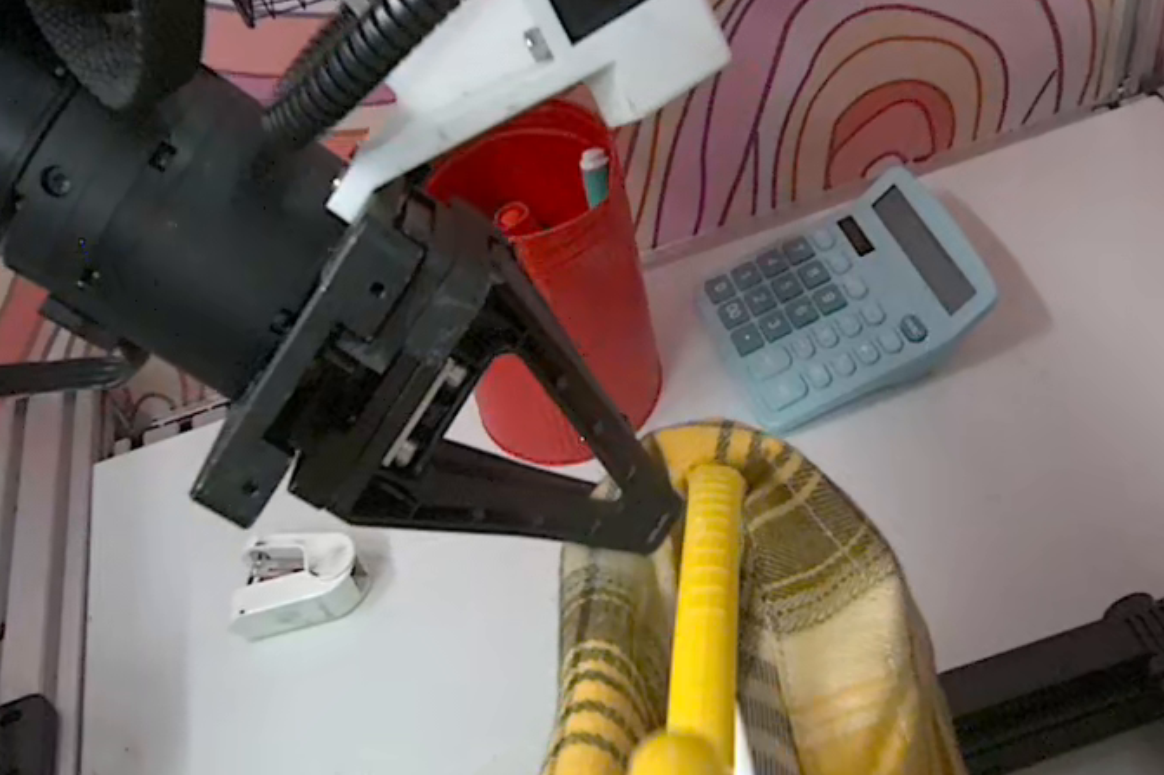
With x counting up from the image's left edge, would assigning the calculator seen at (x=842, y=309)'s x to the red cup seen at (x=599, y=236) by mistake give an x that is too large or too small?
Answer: too large
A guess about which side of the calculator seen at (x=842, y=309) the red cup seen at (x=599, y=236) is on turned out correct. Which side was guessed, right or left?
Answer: left
